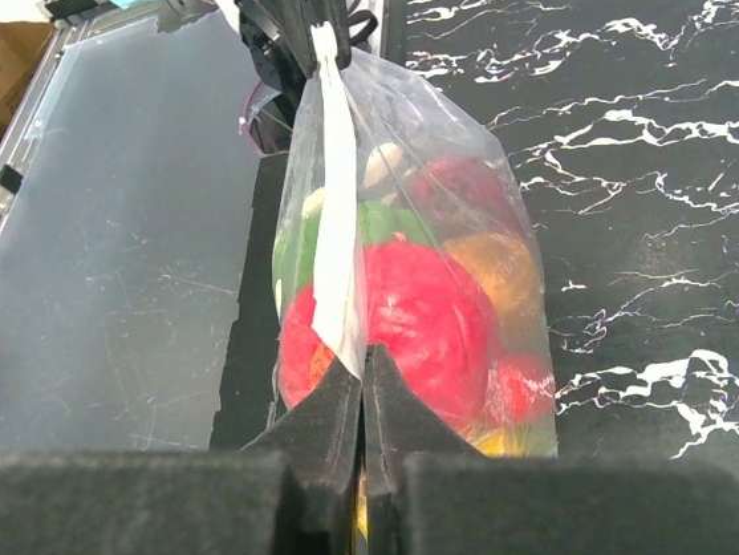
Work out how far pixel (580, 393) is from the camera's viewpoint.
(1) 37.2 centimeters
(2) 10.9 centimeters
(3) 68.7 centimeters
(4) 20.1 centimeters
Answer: 1
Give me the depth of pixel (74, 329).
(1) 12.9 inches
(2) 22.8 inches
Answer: 2
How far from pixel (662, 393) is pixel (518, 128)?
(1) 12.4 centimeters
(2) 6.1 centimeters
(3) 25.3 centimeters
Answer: 3
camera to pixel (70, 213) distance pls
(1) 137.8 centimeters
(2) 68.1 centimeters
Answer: 2
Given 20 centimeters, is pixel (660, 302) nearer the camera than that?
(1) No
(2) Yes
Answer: 1
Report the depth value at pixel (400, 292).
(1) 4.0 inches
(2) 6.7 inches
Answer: 2
